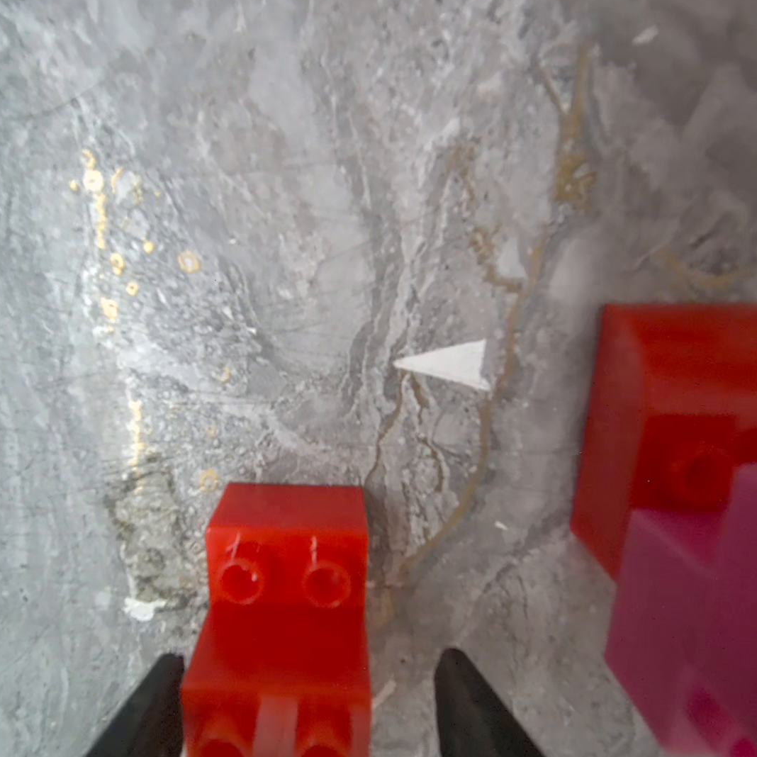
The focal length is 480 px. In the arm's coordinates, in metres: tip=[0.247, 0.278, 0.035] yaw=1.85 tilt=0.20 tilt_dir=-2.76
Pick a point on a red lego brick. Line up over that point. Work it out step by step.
Red lego brick: pixel (713, 395)
Where the gripper would land: (318, 680)
Offset right in the image ≈ 0.065 m
Offset up in the image ≈ 0.055 m
Image right, in the arm's axes = (cos(yaw), sin(yaw)) = (cos(1.85), sin(1.85)) = (-0.276, 0.961)
Image up, in the arm's axes = (-sin(yaw), cos(yaw)) = (-0.961, -0.276)
Move = offset right * image right + offset up * image up = 0.065 * (-0.276, 0.961) + 0.055 * (-0.961, -0.276) = (-0.071, 0.047) m
New position = tip + move = (0.247, 0.278) + (-0.071, 0.047) = (0.176, 0.325) m
Distance to move = sqrt((-0.071)^2 + 0.047^2) = 0.085 m
Lined up already (within 0.02 m)? 0.085 >= 0.02, so no
